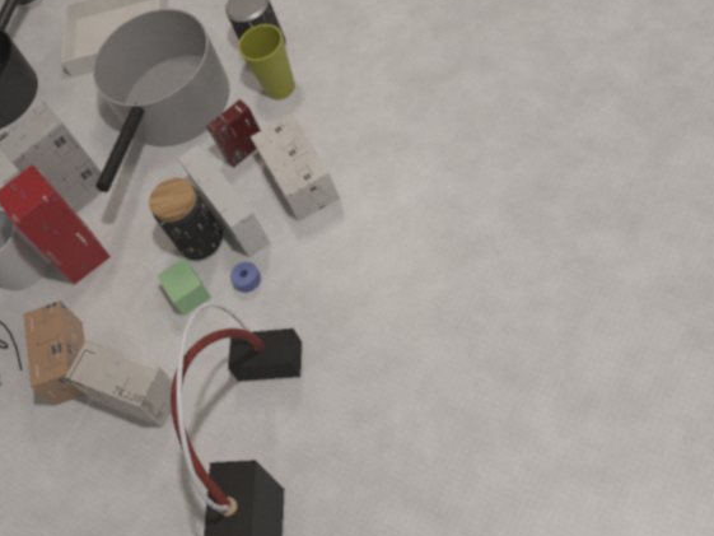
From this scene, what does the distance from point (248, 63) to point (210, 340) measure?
547mm

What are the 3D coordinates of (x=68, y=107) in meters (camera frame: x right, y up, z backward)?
(-0.512, 0.285, -1.710)

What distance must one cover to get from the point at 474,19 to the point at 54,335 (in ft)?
2.716

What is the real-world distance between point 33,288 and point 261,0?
58.9 centimetres

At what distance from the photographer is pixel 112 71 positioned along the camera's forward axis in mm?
1634

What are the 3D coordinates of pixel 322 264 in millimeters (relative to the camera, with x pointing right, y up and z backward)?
(-51, 6, -1436)

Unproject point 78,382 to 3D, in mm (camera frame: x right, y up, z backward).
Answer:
(-386, -159, -1331)

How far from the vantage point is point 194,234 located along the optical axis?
1425 millimetres

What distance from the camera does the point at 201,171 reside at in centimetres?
145.6

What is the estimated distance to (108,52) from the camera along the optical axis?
1.615m

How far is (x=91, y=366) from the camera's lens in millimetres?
1339

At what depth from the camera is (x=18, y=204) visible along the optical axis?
137.2 cm

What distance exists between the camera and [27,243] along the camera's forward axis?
58.81 inches

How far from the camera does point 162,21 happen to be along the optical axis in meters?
1.628

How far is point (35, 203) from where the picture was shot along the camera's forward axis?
1366 mm
